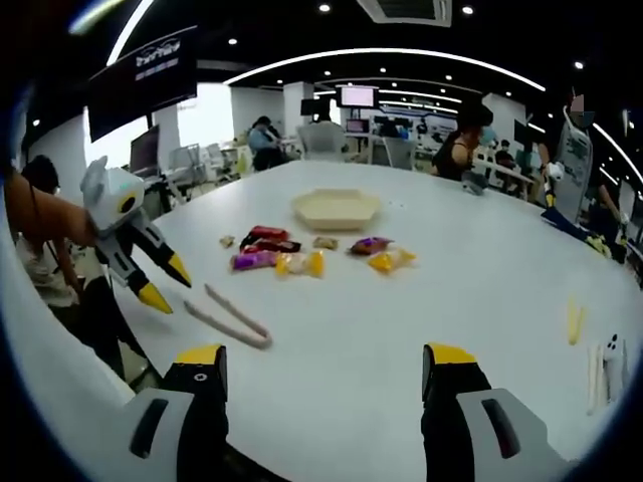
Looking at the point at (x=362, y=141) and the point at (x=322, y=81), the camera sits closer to the point at (x=362, y=141).
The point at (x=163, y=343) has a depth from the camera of 19 centimetres.
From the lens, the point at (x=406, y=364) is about 19 centimetres away.
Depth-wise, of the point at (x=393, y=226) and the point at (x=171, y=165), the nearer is the point at (x=393, y=226).
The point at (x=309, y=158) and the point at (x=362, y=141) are 122 centimetres apart.
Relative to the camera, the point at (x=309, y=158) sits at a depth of 206 centimetres.
